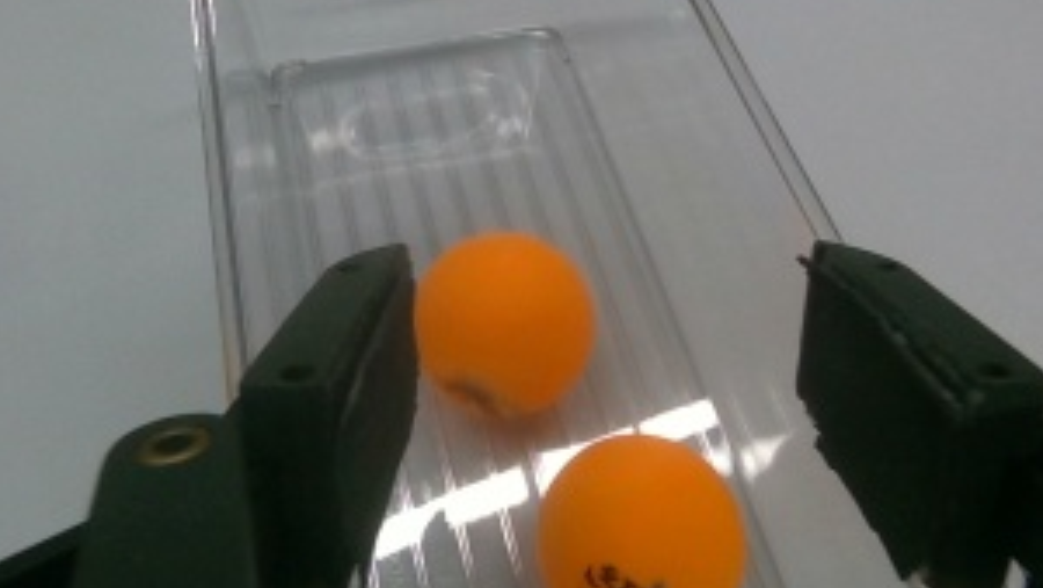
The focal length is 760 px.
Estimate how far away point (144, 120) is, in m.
0.216
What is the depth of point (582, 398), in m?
0.186
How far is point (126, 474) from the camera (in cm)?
6.5
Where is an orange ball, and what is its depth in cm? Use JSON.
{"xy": [641, 534], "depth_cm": 13.4}
